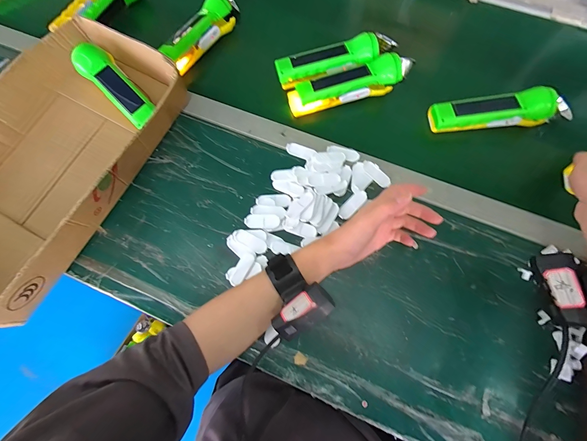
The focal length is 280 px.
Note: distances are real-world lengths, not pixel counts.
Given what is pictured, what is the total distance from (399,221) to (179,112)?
0.383 metres

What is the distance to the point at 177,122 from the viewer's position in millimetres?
467

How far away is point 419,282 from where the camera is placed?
0.388 meters

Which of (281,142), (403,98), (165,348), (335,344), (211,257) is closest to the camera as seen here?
(165,348)

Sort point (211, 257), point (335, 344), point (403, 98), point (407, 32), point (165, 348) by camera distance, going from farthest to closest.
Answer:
point (403, 98) > point (407, 32) > point (211, 257) > point (335, 344) > point (165, 348)

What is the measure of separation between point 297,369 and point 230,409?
0.160m

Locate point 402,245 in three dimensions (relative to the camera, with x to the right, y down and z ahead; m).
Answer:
(0.152, 0.035, 0.399)

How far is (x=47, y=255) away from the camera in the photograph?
346 millimetres

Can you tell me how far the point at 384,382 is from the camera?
1.159 ft

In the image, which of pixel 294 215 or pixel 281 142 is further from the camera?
pixel 281 142

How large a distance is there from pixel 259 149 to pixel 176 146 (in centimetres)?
13.2

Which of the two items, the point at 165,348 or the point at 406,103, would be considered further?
the point at 406,103

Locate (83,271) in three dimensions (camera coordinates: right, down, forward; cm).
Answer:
(-29.5, 7.2, 40.1)

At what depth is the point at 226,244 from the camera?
408mm

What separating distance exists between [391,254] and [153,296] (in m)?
0.334

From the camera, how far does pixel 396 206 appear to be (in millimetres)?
300

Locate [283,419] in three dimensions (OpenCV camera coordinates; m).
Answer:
(-0.014, 0.291, 0.417)

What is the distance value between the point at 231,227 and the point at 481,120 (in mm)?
407

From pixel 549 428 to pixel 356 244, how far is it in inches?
12.59

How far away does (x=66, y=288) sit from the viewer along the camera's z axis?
4.488 feet

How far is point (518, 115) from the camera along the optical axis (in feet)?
1.380

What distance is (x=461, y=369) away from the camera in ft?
1.161

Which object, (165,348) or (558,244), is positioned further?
(558,244)
